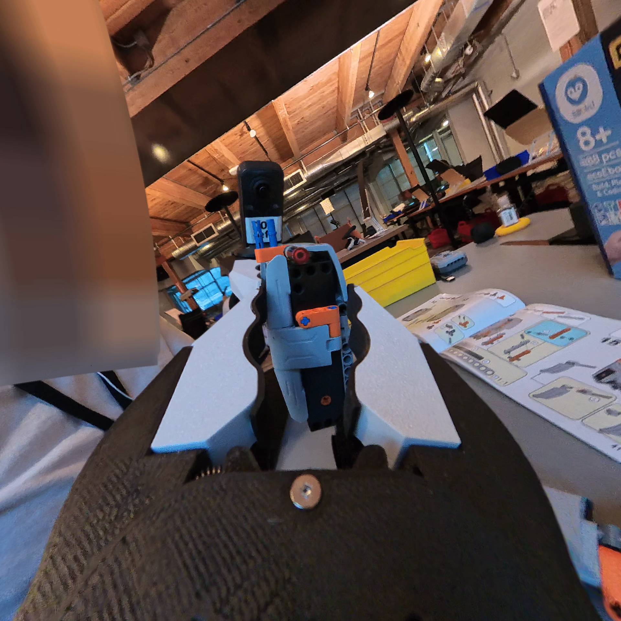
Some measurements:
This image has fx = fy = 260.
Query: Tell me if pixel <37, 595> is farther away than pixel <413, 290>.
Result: no
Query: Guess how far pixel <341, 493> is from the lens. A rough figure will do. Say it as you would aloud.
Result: five centimetres
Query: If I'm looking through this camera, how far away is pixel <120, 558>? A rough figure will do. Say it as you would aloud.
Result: four centimetres
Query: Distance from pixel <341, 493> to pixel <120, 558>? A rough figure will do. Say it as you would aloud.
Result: four centimetres
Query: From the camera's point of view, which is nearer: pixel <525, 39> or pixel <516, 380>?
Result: pixel <516, 380>
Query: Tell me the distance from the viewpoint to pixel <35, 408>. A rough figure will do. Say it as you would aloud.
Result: twenty-five centimetres
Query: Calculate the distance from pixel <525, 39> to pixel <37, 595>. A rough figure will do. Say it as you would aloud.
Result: seven hundred forty-eight centimetres
